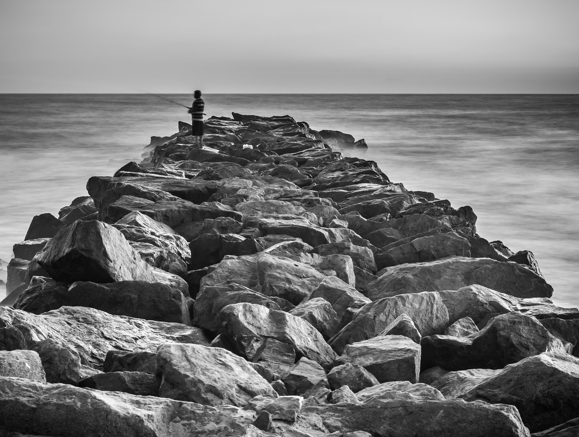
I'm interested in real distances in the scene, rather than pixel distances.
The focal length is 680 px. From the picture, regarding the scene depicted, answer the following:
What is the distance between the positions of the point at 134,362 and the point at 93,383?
286 mm

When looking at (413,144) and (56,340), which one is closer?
(56,340)

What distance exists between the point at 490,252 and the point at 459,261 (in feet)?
4.56

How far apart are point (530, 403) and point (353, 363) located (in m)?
0.77

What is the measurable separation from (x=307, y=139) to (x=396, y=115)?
1190 inches

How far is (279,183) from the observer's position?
814 cm

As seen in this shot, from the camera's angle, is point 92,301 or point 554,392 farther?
point 92,301

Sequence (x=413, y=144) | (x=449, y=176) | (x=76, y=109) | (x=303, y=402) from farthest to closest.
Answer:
(x=76, y=109) → (x=413, y=144) → (x=449, y=176) → (x=303, y=402)

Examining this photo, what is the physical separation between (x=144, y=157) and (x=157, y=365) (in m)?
15.2

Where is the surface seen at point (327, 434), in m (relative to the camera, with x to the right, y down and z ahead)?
(0.13, 0.77, 2.45)

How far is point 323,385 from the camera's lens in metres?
2.96

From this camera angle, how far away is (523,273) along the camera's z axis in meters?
4.82

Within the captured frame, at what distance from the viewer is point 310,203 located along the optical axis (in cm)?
709

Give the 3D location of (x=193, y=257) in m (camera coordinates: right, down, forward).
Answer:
(-0.72, 0.29, 5.09)

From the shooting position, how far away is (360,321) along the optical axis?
12.1 ft

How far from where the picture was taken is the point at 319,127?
3056 cm

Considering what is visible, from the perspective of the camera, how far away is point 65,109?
4841 centimetres

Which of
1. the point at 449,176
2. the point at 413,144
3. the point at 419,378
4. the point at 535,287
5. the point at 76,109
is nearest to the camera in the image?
the point at 419,378

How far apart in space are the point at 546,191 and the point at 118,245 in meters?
11.1

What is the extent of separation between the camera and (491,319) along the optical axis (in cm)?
386

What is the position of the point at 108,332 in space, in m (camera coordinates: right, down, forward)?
(-0.88, 0.56, 3.26)

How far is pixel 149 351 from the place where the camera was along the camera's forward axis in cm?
304

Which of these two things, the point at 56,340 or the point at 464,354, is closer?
the point at 56,340
